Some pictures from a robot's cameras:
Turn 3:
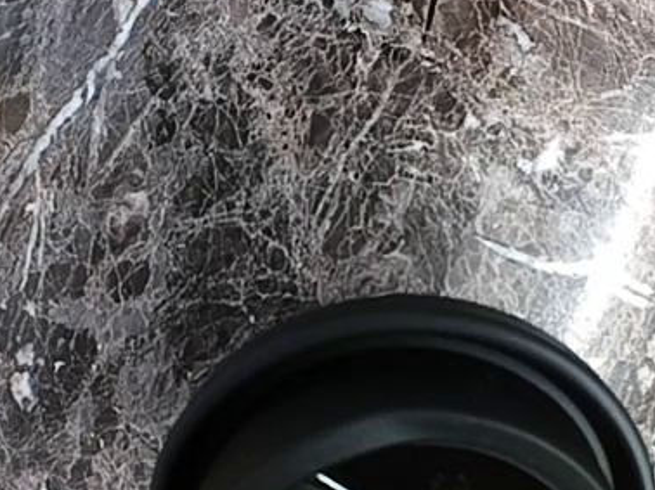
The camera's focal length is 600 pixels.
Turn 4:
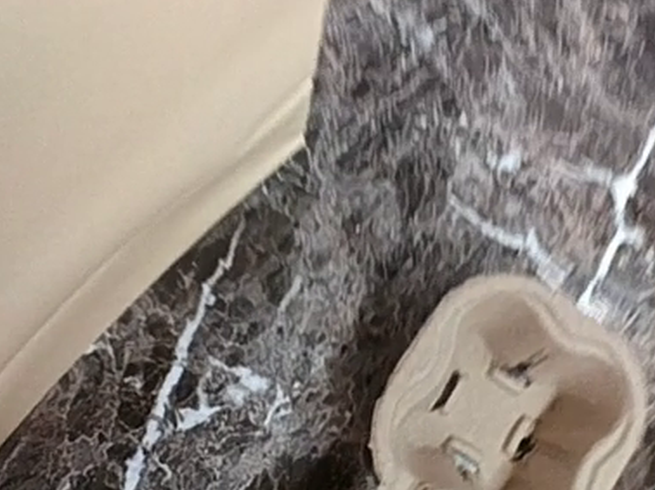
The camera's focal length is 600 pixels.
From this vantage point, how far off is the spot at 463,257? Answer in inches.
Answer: 10.7 in
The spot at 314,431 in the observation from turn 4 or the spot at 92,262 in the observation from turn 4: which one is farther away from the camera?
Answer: the spot at 314,431 in the observation from turn 4
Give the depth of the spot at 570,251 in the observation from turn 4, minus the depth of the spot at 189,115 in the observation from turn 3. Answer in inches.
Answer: 2.7 in
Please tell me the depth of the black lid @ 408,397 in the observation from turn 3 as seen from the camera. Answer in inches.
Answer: 2.8 in
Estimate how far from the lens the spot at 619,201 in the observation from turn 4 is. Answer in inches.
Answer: 11.3 in
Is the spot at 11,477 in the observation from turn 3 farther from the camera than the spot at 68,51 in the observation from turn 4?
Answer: yes
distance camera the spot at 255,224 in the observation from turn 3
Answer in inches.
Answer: 8.2 in
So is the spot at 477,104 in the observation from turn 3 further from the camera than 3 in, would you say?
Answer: yes
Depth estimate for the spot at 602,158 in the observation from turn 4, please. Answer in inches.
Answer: 11.6 in
